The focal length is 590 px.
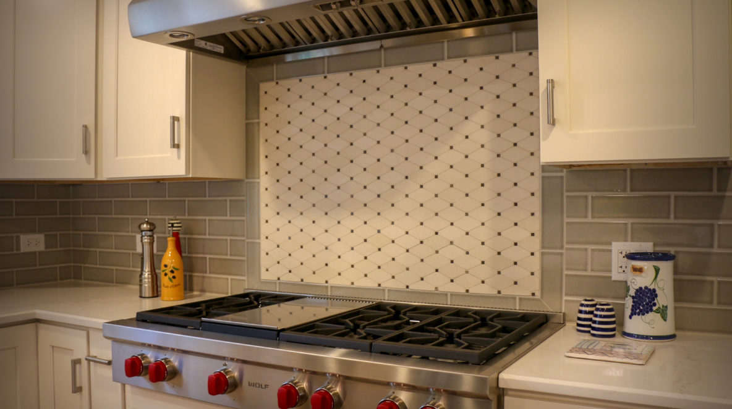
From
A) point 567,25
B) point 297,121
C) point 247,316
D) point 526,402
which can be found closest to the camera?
point 526,402

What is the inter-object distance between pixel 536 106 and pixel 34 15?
1992 millimetres

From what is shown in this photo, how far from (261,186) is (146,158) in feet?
1.45

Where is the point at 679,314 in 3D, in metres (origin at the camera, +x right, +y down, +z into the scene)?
(0.89, 0.31, 1.66)

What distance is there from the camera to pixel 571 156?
1.47 m

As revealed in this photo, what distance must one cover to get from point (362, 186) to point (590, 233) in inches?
31.0

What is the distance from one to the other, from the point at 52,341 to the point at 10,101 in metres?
0.97

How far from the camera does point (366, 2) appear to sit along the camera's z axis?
5.07 ft

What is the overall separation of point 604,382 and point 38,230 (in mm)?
2688

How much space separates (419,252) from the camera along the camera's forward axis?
2.01 meters

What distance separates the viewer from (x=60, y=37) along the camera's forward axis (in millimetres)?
2377

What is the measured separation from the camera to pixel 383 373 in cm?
131

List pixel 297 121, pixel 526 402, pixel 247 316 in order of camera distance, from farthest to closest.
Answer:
pixel 297 121
pixel 247 316
pixel 526 402

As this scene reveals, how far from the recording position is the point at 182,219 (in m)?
2.56

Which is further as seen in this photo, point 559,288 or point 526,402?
point 559,288

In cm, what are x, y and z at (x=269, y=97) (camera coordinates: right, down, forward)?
(-39, -42, 234)

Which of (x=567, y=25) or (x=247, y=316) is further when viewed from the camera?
(x=247, y=316)

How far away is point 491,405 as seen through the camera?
1.22 metres

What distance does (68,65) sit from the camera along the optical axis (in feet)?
7.77

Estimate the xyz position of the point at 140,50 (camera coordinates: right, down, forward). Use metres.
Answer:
(-0.87, -0.59, 2.26)

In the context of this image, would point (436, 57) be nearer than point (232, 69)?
Yes

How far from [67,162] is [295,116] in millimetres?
946

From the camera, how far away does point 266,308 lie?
75.1 inches
